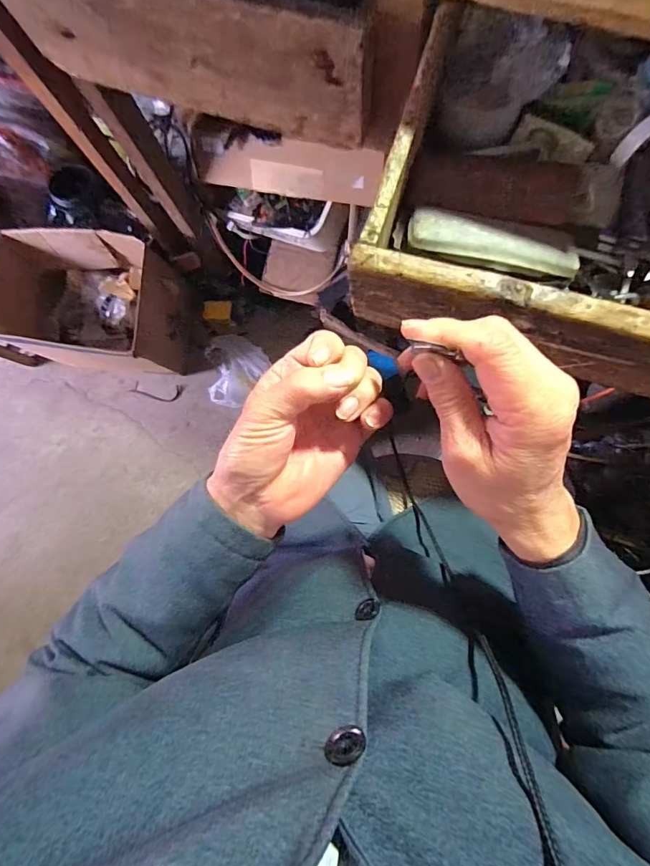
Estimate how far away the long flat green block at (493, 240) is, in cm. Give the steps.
Edge pixels: (406, 230), (580, 262)
Actual size: about 15.8 cm
Size in the image = sqrt((580 - 406)^2 + (262 - 230)^2) = 177 px
Focal length: about 410 px
Distance = focal length * actual size / size in the image = 410 * 15.8 / 177 = 36.6 cm
